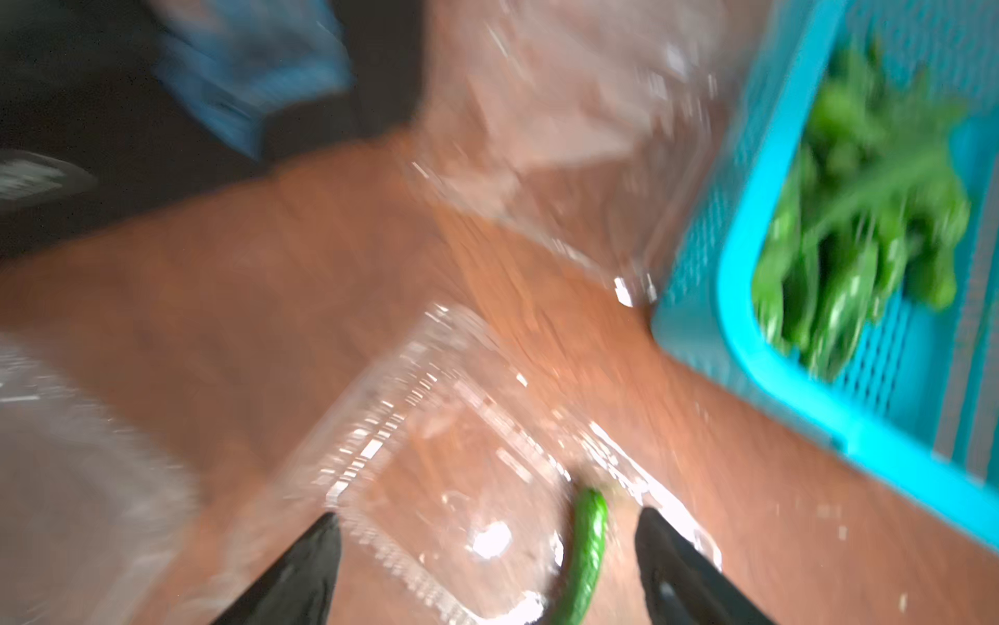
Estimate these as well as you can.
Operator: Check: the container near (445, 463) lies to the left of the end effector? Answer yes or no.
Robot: Yes.
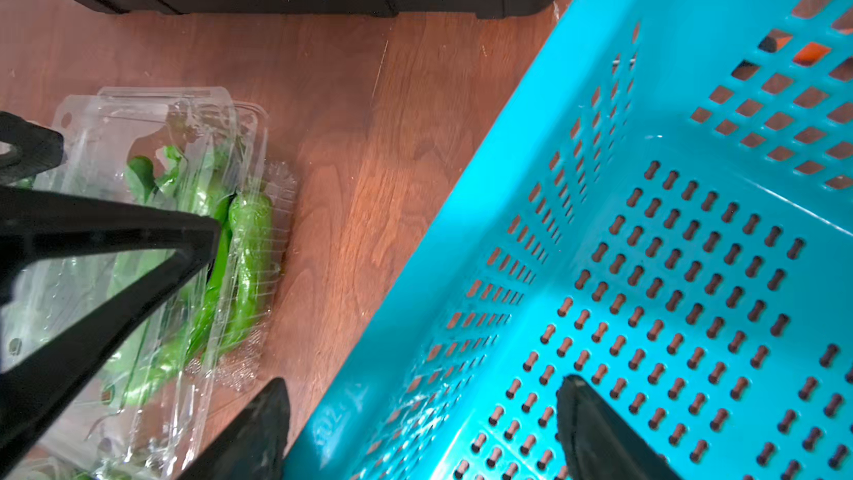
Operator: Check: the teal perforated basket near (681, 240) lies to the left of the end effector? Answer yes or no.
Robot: No.
